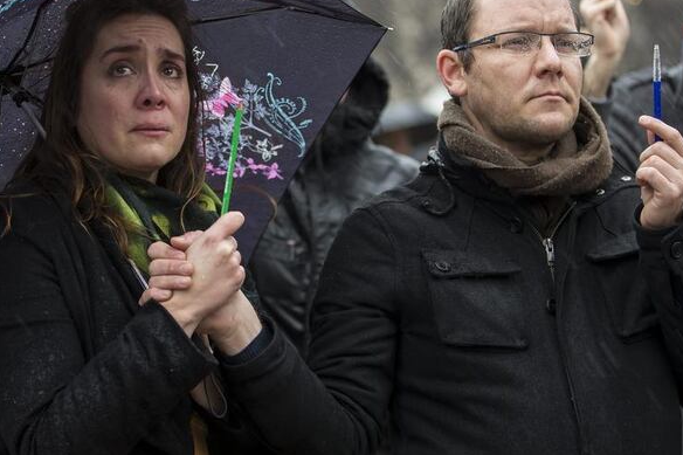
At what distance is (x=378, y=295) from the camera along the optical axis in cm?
773

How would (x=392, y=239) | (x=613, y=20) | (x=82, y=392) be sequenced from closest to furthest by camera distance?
(x=82, y=392)
(x=392, y=239)
(x=613, y=20)

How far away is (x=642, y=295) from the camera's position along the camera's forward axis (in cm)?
775

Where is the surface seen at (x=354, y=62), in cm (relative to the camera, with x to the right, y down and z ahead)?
(3, -42, 867)

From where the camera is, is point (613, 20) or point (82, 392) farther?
point (613, 20)

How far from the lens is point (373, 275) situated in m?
7.77

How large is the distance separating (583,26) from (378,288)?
345cm

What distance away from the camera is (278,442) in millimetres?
7115

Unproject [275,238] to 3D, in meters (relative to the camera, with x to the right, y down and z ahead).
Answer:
(-0.23, 0.04, 11.72)

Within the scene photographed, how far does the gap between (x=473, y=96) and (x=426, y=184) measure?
0.81 feet

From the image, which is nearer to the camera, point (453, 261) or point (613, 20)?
point (453, 261)

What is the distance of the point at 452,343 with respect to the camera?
755 centimetres

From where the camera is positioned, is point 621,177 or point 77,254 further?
point 621,177

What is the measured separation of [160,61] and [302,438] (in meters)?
0.94

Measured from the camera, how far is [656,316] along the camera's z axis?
25.2ft

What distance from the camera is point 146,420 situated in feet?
21.6

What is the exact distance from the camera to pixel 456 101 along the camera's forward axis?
8261 mm

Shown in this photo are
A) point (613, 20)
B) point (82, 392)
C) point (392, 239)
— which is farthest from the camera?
point (613, 20)

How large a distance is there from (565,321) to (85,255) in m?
1.20

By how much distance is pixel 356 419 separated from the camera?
7.57m

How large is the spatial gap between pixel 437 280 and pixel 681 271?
1.91ft

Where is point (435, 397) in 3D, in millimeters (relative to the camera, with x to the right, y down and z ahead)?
(211, 380, 7638)

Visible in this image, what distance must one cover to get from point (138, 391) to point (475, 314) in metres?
1.27
